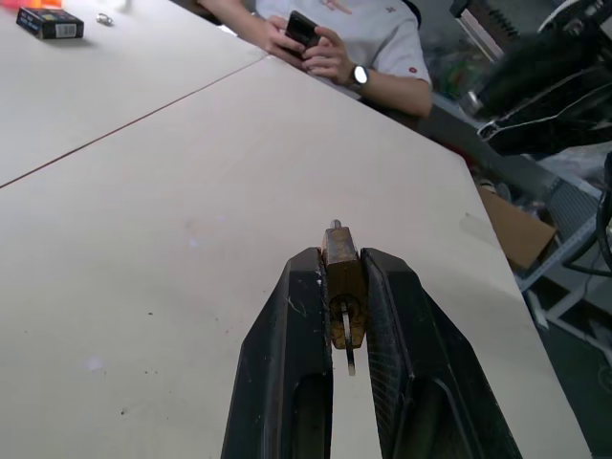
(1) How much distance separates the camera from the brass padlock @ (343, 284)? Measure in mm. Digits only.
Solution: 89
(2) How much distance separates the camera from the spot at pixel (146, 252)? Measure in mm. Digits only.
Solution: 216
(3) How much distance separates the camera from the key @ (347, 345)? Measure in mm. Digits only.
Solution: 86
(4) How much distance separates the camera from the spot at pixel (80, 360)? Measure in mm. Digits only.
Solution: 158
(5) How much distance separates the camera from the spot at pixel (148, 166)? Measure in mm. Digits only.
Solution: 277
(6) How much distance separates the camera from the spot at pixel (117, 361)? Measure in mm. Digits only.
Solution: 163
